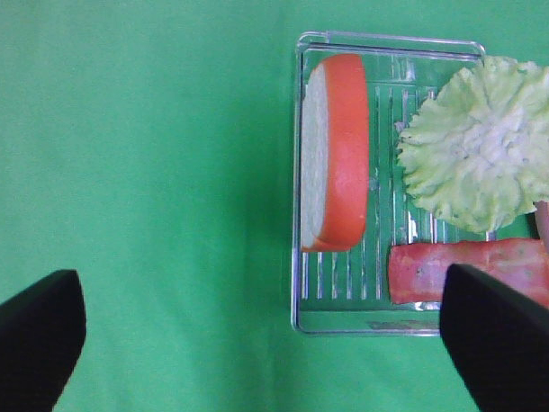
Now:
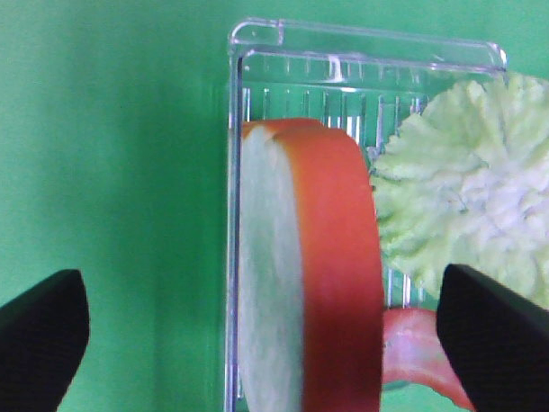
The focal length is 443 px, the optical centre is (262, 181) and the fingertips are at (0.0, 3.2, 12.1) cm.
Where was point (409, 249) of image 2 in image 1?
[430, 192]
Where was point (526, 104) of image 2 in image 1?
[498, 75]
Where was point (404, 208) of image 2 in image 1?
[425, 163]
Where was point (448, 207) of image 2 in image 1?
[456, 157]
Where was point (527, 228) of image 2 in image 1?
[509, 157]
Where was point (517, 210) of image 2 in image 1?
[500, 147]
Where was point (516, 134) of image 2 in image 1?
[494, 95]
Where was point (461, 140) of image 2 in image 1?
[461, 110]
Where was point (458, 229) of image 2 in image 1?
[463, 170]
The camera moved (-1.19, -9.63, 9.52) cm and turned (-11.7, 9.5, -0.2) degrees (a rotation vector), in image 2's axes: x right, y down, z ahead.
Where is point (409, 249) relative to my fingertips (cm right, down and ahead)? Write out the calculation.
In image 1: (430, 192)
Lens distortion: small
With the camera's turn undone = (430, 192) rotated by (11.7, -9.5, 0.2) degrees = (352, 103)
Disparity in y = 103 − 249 = -146 px
Pixels from centre = 103 − 181 = -78 px
Depth = (focal length × move down − pixels from centre × move ahead) / disparity = (443 × (-9.63) − (-78) × 9.52) / (-146) = (-4266.09 − (-742.56)) / (-146) = -3523.53 / (-146) = 24.1 cm
Right of the camera = (x − centre x) × depth / focal length = (409 − 262) × 24.1 / 443 = 8.0 cm
Down from the camera = (y − centre y) × depth / focal length = (249 − 181) × 24.1 / 443 = 3.7 cm
From the fingertips = (right, down, depth) − fingertips = (8.0, 3.7, 24.1) − (0.0, 3.2, 12.1) = (8.0, 0.5, 12.0) cm
Between the fingers? no
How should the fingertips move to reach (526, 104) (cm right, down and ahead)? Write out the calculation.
In image 1: (498, 75)
Lens distortion: small
With the camera's turn undone = (498, 75) rotated by (11.7, -9.5, 0.2) degrees = (424, -15)
Disparity in y = -15 − 104 = -119 px
Pixels from centre = -15 − 181 = -196 px
Depth = (focal length × move down − pixels from centre × move ahead) / disparity = (443 × (-9.63) − (-196) × 9.52) / (-119) = (-4266.09 − (-1865.92)) / (-119) = -2400.17 / (-119) = 20.2 cm
Right of the camera = (x − centre x) × depth / focal length = (526 − 262) × 20.2 / 443 = 12.0 cm
Down from the camera = (y − centre y) × depth / focal length = (104 − 181) × 20.2 / 443 = -3.5 cm
From the fingertips = (right, down, depth) − fingertips = (12.0, -3.5, 20.2) − (0.0, 3.2, 12.1) = (12.0, -6.7, 8.1) cm
Between the fingers? no
